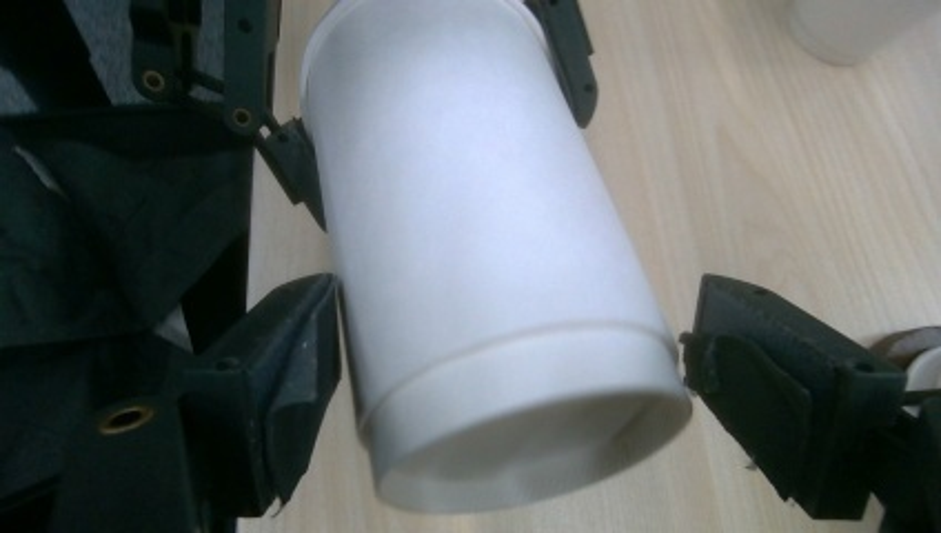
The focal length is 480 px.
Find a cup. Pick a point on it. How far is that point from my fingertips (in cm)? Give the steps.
Where the fingertips would meet: pixel (507, 294), depth ≈ 11.2 cm
Cup: pixel (500, 289), depth ≈ 7.4 cm
Forward = object depth - fingertip depth = 7.4 - 11.2 = -3.8 cm
Right of the fingertips ≈ -0.4 cm
Down from the fingertips ≈ -0.3 cm
Straight-line distance = sqrt(forward^2 + right^2 + down^2) = sqrt((-3.8)^2 + (-0.4)^2 + (-0.3)^2) = 3.8 cm
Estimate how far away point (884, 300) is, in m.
0.25
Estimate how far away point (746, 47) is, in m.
0.29
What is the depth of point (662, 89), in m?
0.27
